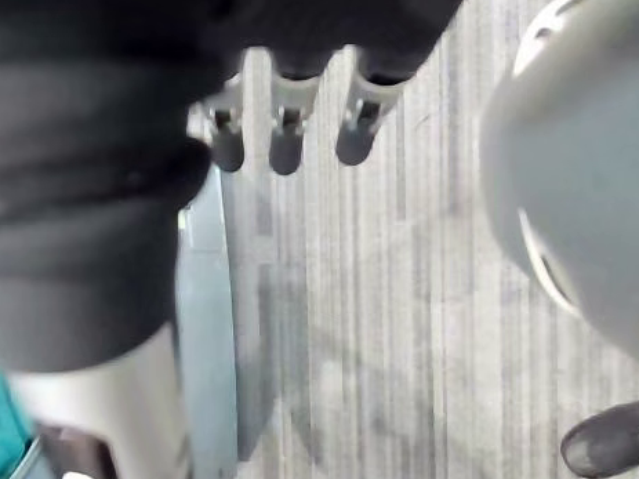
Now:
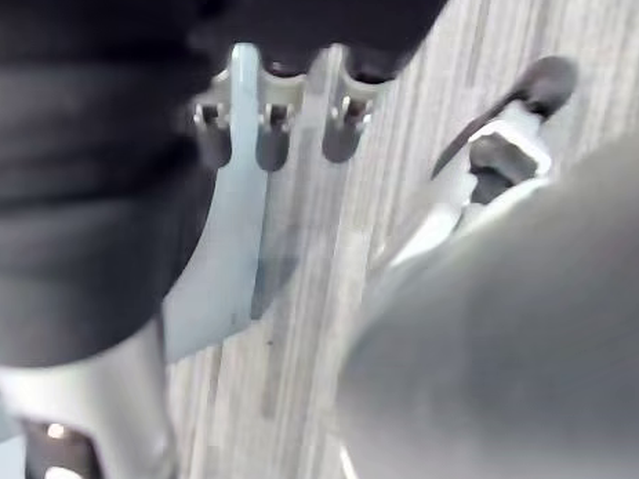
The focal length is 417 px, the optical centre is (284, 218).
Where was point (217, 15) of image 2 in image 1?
on the gripper
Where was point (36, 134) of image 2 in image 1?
on the gripper
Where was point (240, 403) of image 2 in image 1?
out of view
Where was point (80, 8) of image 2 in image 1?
on the gripper
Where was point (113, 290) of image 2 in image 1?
on the gripper
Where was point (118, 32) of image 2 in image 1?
on the gripper
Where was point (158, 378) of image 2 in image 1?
on the gripper
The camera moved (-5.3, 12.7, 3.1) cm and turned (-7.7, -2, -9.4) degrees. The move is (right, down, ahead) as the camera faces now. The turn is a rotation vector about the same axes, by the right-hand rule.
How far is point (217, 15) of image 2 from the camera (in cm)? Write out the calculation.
In image 1: it moves with the camera, so can't triangulate
Depth ≈ 5.8 cm
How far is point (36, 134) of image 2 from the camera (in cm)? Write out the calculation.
In image 1: it moves with the camera, so can't triangulate
Depth ≈ 4.5 cm
